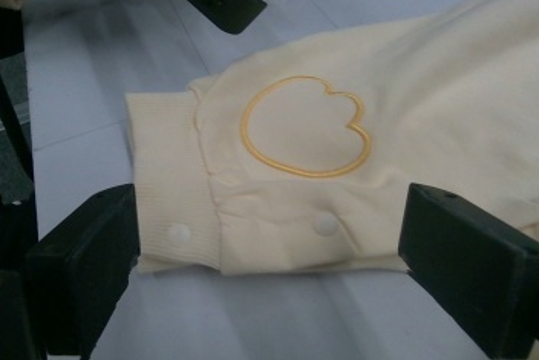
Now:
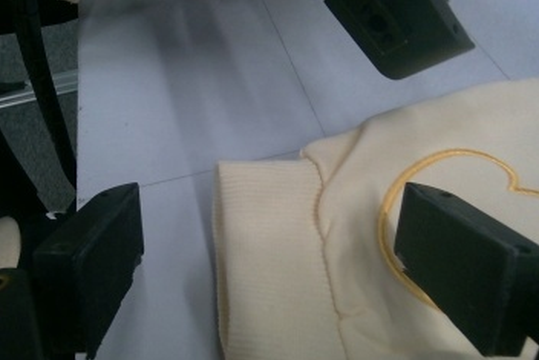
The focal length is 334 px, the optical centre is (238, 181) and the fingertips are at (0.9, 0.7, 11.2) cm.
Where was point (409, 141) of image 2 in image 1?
[257, 72]
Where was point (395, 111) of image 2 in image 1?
[247, 56]
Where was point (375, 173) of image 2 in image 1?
[237, 96]
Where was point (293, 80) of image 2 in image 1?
[191, 52]
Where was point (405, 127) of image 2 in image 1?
[255, 67]
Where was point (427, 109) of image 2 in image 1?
[270, 51]
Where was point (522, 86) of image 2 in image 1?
[339, 33]
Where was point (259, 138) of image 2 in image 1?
[161, 88]
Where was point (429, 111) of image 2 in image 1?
[271, 51]
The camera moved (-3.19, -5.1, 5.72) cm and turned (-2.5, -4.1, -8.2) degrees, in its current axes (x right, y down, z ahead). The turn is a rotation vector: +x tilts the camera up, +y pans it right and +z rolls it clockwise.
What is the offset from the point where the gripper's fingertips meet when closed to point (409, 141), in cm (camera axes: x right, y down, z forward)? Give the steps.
Same point in image 1: (257, 72)
Lens distortion: small
Without the rotation = (257, 72) rotated by (2.5, 4.1, 8.2) degrees = (298, 60)
Disparity in x = 298 - 409 = -111 px
Pixels from centre = 298 - 238 = 60 px
Depth = (focal length * move right - pixels from centre * move ahead) / disparity = (334 * (-3.19) - 60 * 5.72) / (-111) = (-1065.46 - 343.2) / (-111) = -1408.66 / (-111) = 12.7 cm
Right of the camera = (x - centre x) * depth / focal length = (409 - 238) * 12.7 / 334 = 6.5 cm
Down from the camera = (y - centre y) * depth / focal length = (141 - 181) * 12.7 / 334 = -1.5 cm
Offset = (right, down, depth) - fingertips = (6.5, -1.5, 12.7) - (0.9, 0.7, 11.2) = (5.6, -2.2, 1.5) cm
Would closing now pinch that exact spot? no
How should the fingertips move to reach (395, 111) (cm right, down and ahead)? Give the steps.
Same point in image 1: (247, 56)
Lens distortion: small
Without the rotation = (247, 56) rotated by (2.5, 4.1, 8.2) degrees = (291, 43)
Disparity in x = 291 - 395 = -104 px
Pixels from centre = 291 - 238 = 53 px
Depth = (focal length * move right - pixels from centre * move ahead) / disparity = (334 * (-3.19) - 53 * 5.72) / (-104) = (-1065.46 - 303.16) / (-104) = -1368.62 / (-104) = 13.2 cm
Right of the camera = (x - centre x) * depth / focal length = (395 - 238) * 13.2 / 334 = 6.2 cm
Down from the camera = (y - centre y) * depth / focal length = (111 - 181) * 13.2 / 334 = -2.8 cm
Offset = (right, down, depth) - fingertips = (6.2, -2.8, 13.2) - (0.9, 0.7, 11.2) = (5.3, -3.5, 2.0) cm
Would closing now pinch that exact spot? no
